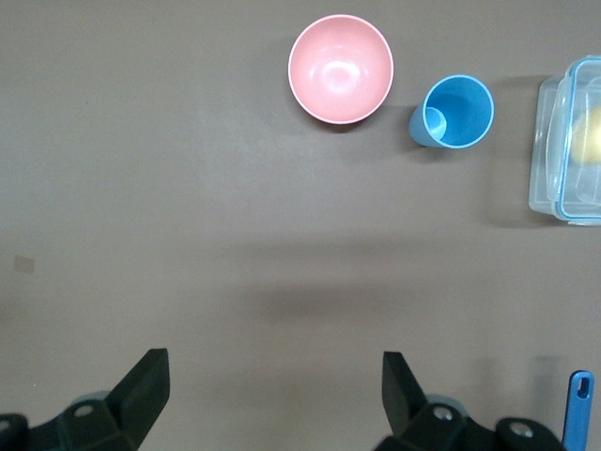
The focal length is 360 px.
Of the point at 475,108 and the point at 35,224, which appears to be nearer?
the point at 475,108

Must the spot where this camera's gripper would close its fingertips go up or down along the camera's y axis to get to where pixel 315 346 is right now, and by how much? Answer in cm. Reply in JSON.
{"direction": "down", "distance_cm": 12.3}

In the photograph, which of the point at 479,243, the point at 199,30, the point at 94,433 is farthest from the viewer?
the point at 479,243

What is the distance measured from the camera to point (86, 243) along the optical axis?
53.9cm

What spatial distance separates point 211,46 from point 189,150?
0.488 ft

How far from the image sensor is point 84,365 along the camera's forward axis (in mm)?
562

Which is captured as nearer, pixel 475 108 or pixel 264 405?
pixel 475 108

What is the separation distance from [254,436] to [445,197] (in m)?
0.476

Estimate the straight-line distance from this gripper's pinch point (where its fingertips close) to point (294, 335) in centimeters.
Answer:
40.5

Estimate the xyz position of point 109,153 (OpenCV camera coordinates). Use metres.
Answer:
(-0.281, -0.106, 0.524)

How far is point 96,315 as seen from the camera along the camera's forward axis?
0.552 m

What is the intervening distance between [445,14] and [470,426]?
55.4 centimetres

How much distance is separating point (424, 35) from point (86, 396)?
0.745 meters

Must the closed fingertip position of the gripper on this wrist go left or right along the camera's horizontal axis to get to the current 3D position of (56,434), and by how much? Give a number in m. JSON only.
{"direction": "left", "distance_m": 0.056}

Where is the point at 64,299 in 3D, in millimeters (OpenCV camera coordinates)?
(-364, 110, 549)

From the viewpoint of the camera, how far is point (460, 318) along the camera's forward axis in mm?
552

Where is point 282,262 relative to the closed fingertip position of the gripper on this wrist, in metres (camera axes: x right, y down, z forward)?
(-0.020, -0.007, 0.378)

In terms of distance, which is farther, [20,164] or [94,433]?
[20,164]

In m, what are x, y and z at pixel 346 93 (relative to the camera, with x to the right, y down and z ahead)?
(0.061, -0.185, 0.502)

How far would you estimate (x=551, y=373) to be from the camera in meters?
0.564

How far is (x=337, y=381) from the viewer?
564mm

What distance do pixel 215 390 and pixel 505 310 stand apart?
465mm

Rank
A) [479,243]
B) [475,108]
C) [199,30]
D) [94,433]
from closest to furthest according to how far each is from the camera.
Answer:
1. [94,433]
2. [475,108]
3. [199,30]
4. [479,243]

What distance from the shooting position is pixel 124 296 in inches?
21.58

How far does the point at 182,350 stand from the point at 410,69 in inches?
21.13

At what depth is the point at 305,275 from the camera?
544 millimetres

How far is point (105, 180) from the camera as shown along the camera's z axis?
52.8 cm
